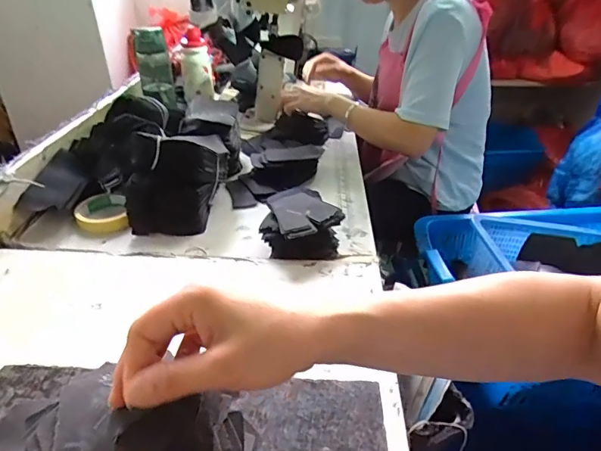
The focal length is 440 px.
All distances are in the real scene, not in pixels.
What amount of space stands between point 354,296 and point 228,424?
10.69 inches

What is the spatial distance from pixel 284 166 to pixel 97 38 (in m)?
1.284

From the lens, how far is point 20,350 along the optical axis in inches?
18.64

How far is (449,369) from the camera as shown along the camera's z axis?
315mm

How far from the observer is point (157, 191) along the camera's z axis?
26.68 inches

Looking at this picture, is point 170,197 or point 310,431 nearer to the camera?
point 310,431

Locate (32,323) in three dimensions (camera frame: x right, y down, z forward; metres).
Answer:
(-0.307, 0.112, 0.505)

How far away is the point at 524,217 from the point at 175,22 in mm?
1585

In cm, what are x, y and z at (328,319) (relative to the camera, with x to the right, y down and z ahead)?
(1.8, 5.9, 27.3)

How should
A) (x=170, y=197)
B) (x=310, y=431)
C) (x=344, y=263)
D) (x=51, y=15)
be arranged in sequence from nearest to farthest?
(x=310, y=431)
(x=344, y=263)
(x=170, y=197)
(x=51, y=15)

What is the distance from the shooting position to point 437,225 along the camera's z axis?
910 millimetres

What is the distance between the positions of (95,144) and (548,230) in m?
0.863

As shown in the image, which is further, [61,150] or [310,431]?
[61,150]

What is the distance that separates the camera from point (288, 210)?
60.6cm

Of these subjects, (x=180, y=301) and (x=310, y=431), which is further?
(x=310, y=431)

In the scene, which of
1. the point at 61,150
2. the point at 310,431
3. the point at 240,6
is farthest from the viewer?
the point at 240,6

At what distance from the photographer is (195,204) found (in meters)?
0.687

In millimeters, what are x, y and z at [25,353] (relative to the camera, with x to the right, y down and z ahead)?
(-295, 138, 472)

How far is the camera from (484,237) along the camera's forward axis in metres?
0.807

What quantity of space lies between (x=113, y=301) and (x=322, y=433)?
31.2 cm

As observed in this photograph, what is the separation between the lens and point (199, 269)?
23.35 inches

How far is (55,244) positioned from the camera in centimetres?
64.5

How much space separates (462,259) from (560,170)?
868 millimetres
